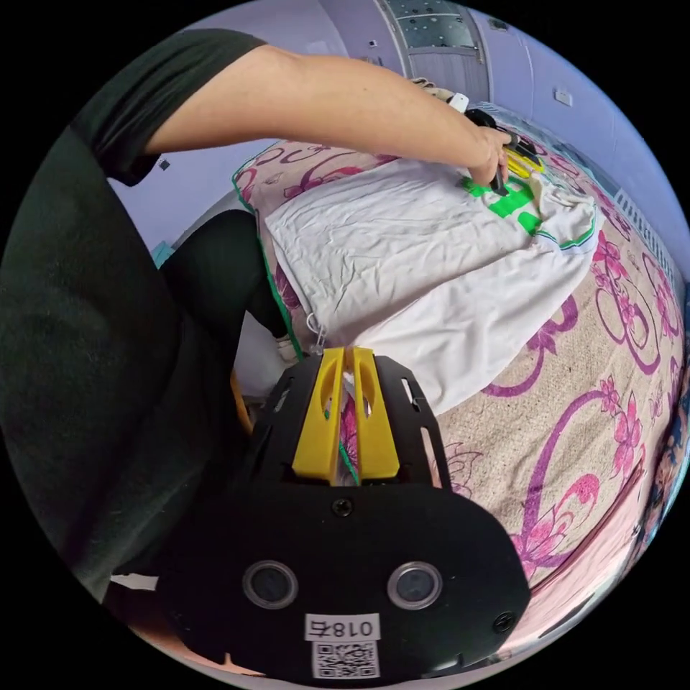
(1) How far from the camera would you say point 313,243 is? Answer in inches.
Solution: 10.3
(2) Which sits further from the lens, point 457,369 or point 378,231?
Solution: point 378,231
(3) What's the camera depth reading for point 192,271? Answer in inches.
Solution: 11.6
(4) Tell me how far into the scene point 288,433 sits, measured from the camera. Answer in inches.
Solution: 2.7
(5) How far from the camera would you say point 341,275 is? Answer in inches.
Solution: 9.3
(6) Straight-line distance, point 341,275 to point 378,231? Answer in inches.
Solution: 3.2
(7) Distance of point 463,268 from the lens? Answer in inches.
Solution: 7.9
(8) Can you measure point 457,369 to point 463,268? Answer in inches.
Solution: 4.7
